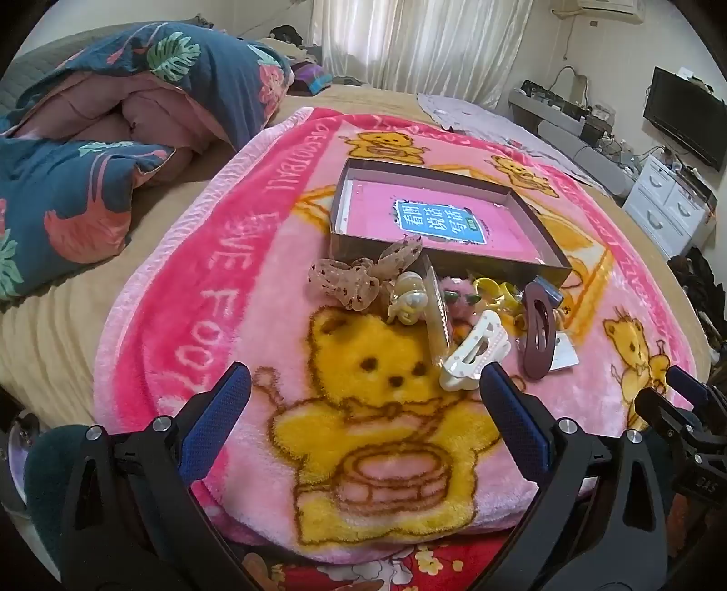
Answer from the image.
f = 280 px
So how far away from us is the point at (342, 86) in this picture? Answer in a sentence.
The depth of the point at (342, 86) is 52.4 in.
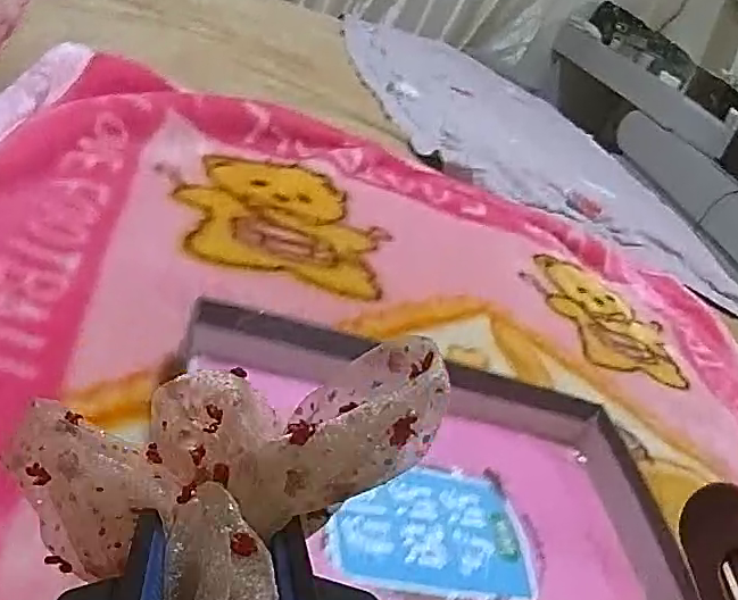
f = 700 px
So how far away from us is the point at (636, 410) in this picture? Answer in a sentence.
The depth of the point at (636, 410) is 23.6 in.
